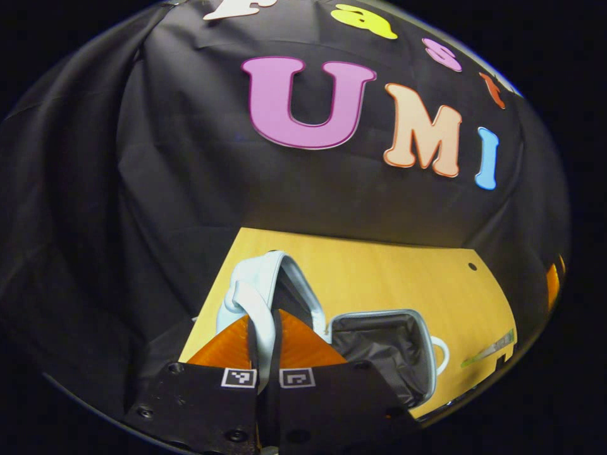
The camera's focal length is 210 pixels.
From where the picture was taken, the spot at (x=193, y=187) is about 543 mm away.
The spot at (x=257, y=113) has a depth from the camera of 416 mm.
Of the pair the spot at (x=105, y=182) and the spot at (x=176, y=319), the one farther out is the spot at (x=176, y=319).
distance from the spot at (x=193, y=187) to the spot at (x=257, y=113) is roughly 320 mm
